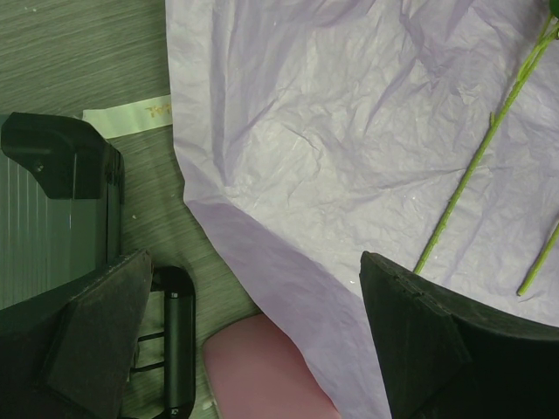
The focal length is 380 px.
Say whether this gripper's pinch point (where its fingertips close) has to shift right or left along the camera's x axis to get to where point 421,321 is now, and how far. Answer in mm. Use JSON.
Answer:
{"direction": "right", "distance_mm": 46}

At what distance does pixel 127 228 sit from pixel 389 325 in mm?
254

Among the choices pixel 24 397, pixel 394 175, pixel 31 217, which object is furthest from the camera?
pixel 394 175

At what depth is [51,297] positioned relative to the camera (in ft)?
0.300

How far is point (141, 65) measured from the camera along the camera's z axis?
0.317m

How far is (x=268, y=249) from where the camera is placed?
0.308 meters

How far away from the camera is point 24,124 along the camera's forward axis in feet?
0.668

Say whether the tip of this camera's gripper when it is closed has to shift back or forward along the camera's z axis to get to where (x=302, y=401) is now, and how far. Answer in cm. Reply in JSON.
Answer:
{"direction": "forward", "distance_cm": 7.3}

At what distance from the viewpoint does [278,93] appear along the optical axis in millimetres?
309

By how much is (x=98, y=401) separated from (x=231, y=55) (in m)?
0.229

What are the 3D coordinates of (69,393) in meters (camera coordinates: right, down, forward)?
(-0.048, 0.042, 0.083)

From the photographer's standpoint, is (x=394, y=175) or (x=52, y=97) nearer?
(x=52, y=97)

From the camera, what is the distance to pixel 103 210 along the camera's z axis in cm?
23.5

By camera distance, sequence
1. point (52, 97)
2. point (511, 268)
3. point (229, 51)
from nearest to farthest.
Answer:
point (229, 51)
point (52, 97)
point (511, 268)

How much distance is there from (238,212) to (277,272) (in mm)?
65

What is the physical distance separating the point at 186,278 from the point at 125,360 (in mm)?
193

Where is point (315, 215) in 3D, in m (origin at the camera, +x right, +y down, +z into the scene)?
(0.032, 0.005, 0.343)

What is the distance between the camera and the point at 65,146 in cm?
20.8

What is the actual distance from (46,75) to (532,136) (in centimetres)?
46.9

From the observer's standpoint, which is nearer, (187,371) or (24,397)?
(24,397)

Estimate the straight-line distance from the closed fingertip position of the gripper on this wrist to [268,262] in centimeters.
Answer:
14.5

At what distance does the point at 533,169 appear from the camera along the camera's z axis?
403mm

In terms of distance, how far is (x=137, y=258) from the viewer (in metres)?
0.131

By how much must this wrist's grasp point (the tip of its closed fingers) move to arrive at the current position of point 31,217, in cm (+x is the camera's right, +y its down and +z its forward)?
(-12.9, -1.4, 5.5)

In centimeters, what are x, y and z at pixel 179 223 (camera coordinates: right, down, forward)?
(-8.7, 1.2, 32.2)

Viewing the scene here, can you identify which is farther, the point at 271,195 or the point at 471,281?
the point at 471,281

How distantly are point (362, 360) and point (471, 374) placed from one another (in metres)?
0.261
